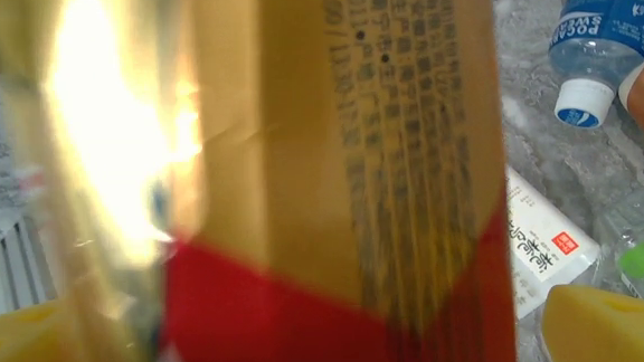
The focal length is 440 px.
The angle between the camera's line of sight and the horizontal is 52 degrees.
